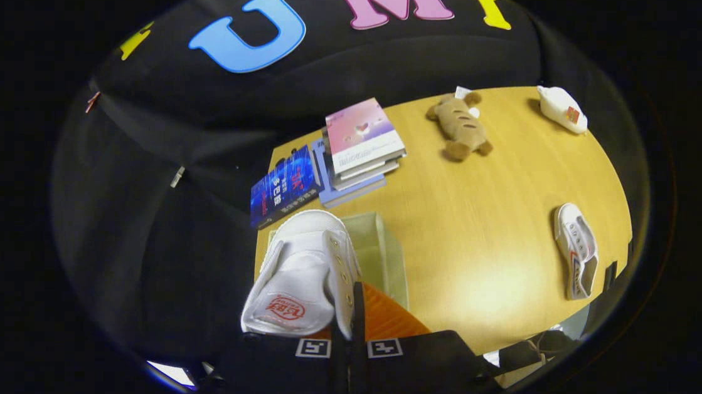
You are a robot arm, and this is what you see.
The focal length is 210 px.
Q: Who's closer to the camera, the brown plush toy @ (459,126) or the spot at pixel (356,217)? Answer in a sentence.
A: Between the brown plush toy @ (459,126) and the spot at pixel (356,217), the lens is nearest to the spot at pixel (356,217).
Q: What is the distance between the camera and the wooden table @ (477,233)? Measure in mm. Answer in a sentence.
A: The camera sees the wooden table @ (477,233) at a depth of 346 millimetres.
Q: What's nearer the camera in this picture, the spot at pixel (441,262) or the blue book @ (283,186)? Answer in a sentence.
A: Of the spot at pixel (441,262) and the blue book @ (283,186), the camera is closer to the spot at pixel (441,262).
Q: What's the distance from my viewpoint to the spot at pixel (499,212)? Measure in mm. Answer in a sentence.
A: Looking through the camera, the spot at pixel (499,212) is about 344 millimetres away.
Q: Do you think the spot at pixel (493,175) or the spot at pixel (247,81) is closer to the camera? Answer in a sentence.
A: Between the spot at pixel (493,175) and the spot at pixel (247,81), the one closer to the camera is the spot at pixel (493,175).
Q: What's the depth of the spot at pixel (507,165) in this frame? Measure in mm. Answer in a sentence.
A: From where the picture was taken, the spot at pixel (507,165) is about 379 millimetres away.
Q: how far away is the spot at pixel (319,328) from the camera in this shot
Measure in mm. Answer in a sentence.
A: Looking through the camera, the spot at pixel (319,328) is about 81 millimetres away.
